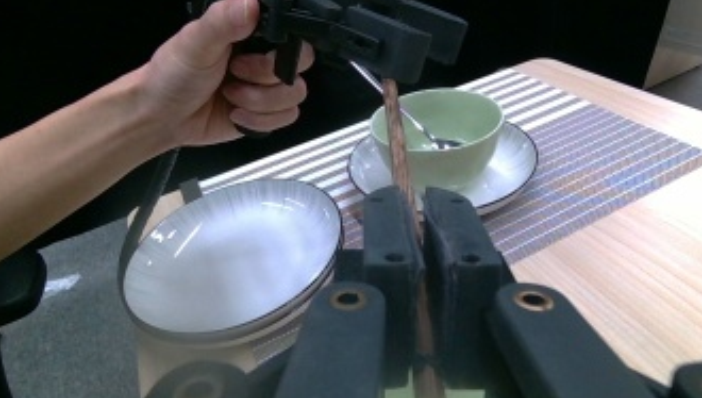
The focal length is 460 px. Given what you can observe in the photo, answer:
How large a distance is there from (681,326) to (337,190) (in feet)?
1.032

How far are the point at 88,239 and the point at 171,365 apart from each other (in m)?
1.533

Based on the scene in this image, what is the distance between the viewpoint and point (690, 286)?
31.3 centimetres

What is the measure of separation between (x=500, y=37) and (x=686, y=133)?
4.530ft

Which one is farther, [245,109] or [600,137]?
[600,137]

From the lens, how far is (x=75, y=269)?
1533mm

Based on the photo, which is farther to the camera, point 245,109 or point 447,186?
point 447,186

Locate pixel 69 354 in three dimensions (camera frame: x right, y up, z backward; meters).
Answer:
(-0.742, -0.410, -1.247)

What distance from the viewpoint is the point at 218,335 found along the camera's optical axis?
317 millimetres

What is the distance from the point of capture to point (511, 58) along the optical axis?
1784 millimetres

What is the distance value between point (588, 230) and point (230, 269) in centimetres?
30.1

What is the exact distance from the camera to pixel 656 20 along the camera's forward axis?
1244mm

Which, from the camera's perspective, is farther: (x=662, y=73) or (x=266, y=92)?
(x=662, y=73)

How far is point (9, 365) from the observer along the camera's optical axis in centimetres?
125.4

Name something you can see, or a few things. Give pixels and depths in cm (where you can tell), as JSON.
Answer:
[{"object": "stick", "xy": [398, 143]}, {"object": "saucer", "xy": [511, 167], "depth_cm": 44.7}]

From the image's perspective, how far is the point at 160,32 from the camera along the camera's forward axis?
3.900 feet

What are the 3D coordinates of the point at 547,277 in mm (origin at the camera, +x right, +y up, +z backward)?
(149, -60, -342)

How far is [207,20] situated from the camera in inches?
9.21
